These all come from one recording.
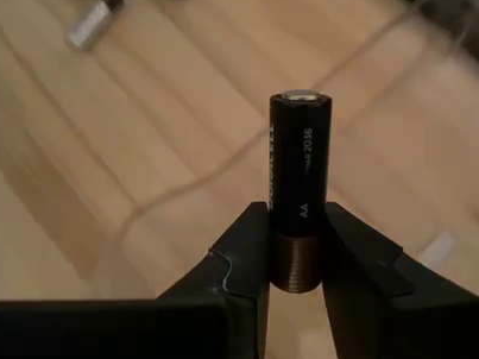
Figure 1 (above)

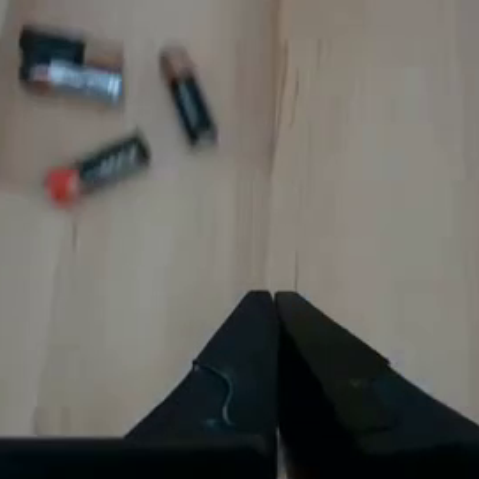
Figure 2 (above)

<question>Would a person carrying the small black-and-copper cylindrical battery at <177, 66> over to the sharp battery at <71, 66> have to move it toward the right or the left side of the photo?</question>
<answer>Left</answer>
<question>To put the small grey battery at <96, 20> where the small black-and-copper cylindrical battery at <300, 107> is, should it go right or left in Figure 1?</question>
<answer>Right</answer>
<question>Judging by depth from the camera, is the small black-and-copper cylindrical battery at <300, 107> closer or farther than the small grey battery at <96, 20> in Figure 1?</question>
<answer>Closer</answer>
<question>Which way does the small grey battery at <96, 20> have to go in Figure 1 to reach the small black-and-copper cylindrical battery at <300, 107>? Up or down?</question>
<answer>Down</answer>
